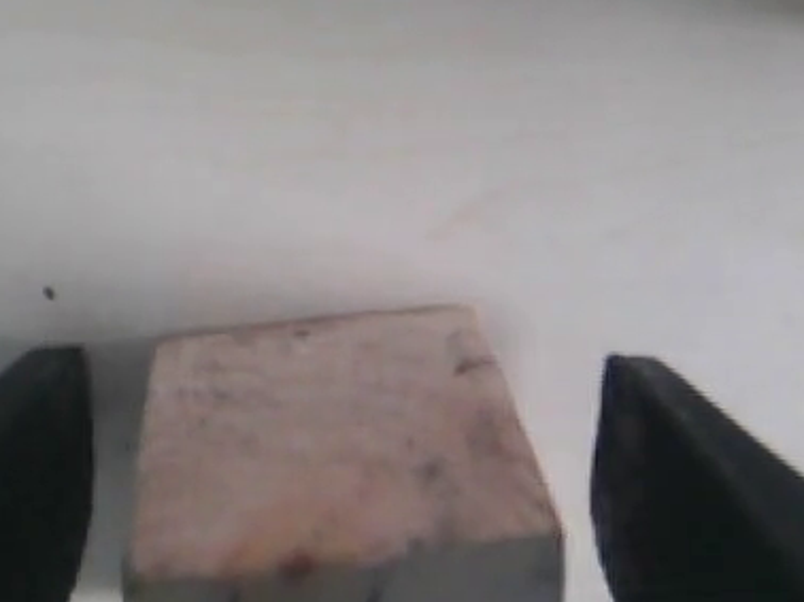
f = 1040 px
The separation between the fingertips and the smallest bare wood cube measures 1.1 inches.
